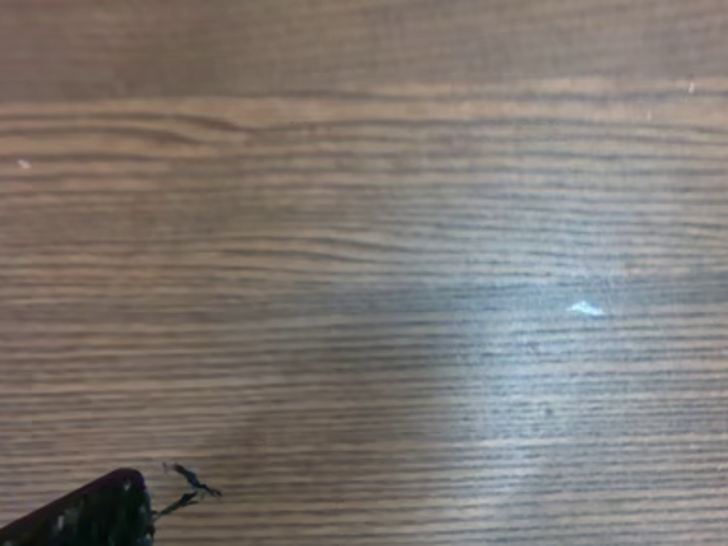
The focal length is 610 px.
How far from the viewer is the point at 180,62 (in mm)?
228

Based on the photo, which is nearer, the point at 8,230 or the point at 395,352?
the point at 395,352

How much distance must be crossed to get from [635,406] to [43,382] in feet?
0.623

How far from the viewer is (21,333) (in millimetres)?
213

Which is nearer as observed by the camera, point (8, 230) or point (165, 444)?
point (165, 444)

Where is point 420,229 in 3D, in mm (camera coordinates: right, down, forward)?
(19, -15, 206)

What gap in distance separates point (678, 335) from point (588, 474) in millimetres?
54

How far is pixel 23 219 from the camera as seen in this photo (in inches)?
8.72

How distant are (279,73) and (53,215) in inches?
3.55

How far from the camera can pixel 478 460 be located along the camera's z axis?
0.188m

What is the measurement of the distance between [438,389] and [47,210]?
0.144 meters

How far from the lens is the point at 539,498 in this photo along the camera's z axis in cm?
18.3

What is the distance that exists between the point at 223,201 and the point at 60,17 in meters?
0.093

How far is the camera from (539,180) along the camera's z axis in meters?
0.204

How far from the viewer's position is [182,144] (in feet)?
0.726

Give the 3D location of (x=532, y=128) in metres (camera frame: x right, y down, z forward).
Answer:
(0.059, -0.051, 0.209)

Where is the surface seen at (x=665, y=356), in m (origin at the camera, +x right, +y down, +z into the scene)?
(0.099, 0.027, 0.187)

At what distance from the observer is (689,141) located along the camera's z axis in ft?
0.661

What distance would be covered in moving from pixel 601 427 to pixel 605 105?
112 millimetres

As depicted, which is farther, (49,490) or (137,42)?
(137,42)

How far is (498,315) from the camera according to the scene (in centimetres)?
19.6
